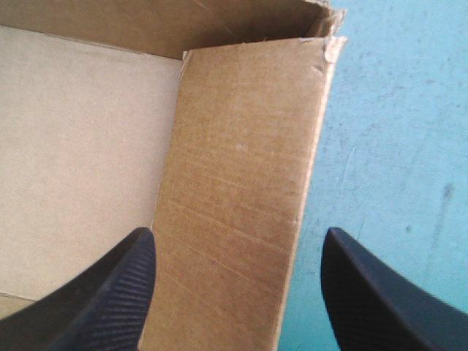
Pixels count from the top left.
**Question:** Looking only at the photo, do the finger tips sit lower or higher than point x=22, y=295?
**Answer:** higher

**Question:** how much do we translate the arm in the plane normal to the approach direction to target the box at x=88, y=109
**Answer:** 3.9 inches left, 0.7 inches up

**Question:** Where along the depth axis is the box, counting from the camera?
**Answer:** 9.6 inches

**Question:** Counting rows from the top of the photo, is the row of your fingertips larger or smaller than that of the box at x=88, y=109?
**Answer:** larger

